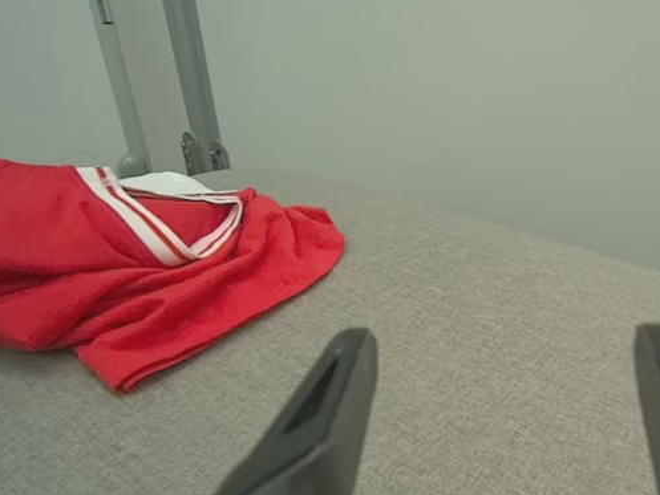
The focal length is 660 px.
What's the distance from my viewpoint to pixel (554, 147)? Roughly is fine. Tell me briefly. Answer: Roughly 64 centimeters.
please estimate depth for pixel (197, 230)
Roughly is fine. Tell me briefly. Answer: 39 centimeters from the camera.
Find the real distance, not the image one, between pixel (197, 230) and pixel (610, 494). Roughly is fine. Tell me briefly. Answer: I get 27 centimeters.
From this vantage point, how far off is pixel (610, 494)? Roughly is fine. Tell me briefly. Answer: Approximately 21 centimeters.
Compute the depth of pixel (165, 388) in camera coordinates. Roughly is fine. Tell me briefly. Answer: Its depth is about 30 centimeters.
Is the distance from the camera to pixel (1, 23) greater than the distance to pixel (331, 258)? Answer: yes
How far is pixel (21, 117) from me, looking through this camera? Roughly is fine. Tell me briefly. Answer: Looks like 83 centimeters.
